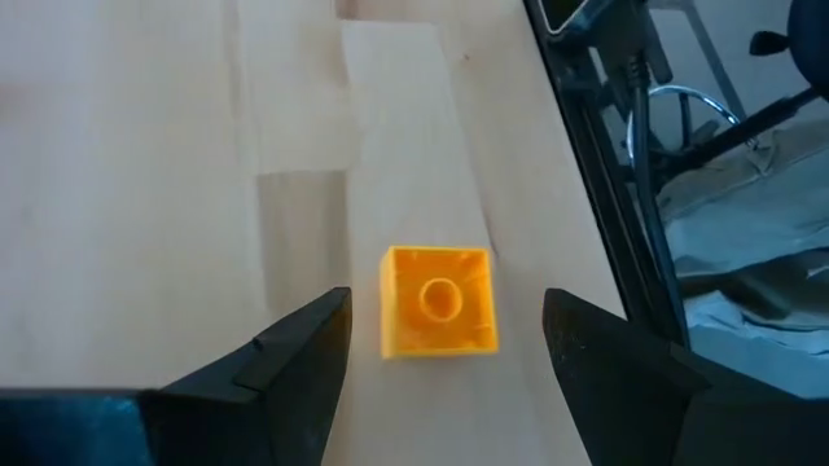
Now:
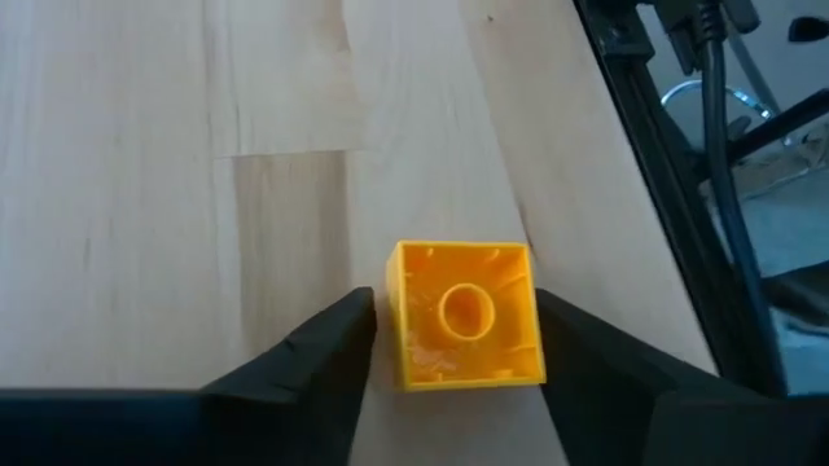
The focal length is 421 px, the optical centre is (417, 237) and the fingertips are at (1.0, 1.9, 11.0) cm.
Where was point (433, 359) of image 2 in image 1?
[415, 333]
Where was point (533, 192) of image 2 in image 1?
[496, 204]
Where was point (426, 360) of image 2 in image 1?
[410, 334]
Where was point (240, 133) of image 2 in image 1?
[261, 155]
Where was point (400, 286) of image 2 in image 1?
[391, 281]
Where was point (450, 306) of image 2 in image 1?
[429, 295]
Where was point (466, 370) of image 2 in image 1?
[441, 342]
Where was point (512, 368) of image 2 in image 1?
[474, 340]
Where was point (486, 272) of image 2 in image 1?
[456, 270]
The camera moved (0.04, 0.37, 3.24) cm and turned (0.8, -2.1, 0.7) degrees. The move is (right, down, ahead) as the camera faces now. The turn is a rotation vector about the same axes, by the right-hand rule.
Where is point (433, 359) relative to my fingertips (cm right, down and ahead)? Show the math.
Match in image 1: (415, 333)
Lens distortion: small
Corrected for the turn = (415, 333) rotated by (-0.8, 2.1, -0.7) degrees = (432, 339)
Shift in y = 339 - 359 = -20 px
Pixels from centre = 339 - 237 = 102 px
Depth = (focal length * move down - pixels from centre * move ahead) / shift = (421 * 0.37 - 102 * 3.24) / (-20) = (155.77 - 330.48) / (-20) = -174.71 / (-20) = 8.7 cm
Right of the camera = (x - centre x) * depth / focal length = (433 - 417) * 8.7 / 421 = 0.3 cm
Down from the camera = (y - centre y) * depth / focal length = (359 - 237) * 8.7 / 421 = 2.5 cm
From the fingertips = (right, down, depth) - fingertips = (0.3, 2.5, 8.7) - (1.0, 1.9, 11.0) = (-0.7, 0.6, -2.3) cm
Between the fingers? yes
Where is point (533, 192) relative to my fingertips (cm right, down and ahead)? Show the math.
Match in image 1: (496, 204)
Lens distortion: small
Corrected for the turn = (496, 204) rotated by (-0.8, 2.1, -0.7) degrees = (512, 209)
Shift in x = 512 - 533 = -21 px
Pixels from centre = 512 - 417 = 95 px
Depth = (focal length * move right - pixels from centre * move ahead) / shift = (421 * 0.04 - 95 * 3.24) / (-21) = (16.84 - 307.8) / (-21) = -290.96 / (-21) = 13.9 cm
Right of the camera = (x - centre x) * depth / focal length = (533 - 417) * 13.9 / 421 = 3.8 cm
Down from the camera = (y - centre y) * depth / focal length = (192 - 237) * 13.9 / 421 = -1.5 cm
From the fingertips = (right, down, depth) - fingertips = (3.8, -1.5, 13.9) - (1.0, 1.9, 11.0) = (2.8, -3.4, 2.9) cm
Between the fingers? no
